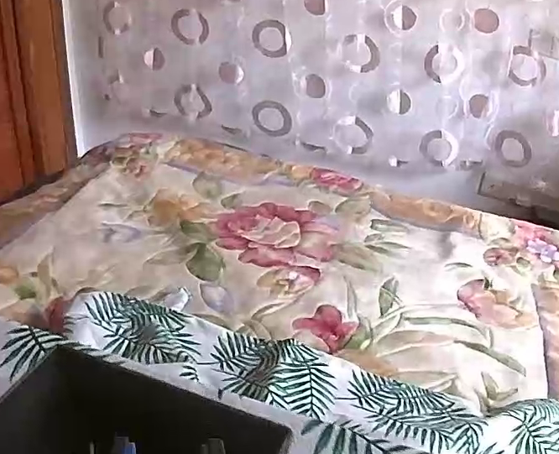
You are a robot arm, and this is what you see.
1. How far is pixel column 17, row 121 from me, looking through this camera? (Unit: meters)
1.168 m
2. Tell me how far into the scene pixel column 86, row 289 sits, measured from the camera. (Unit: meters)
0.815 m
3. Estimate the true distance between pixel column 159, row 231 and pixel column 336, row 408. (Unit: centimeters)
54.7 cm
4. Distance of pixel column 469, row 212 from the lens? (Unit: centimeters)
123.8 cm
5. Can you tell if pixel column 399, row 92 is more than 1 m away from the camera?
Yes
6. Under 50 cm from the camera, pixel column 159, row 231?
No
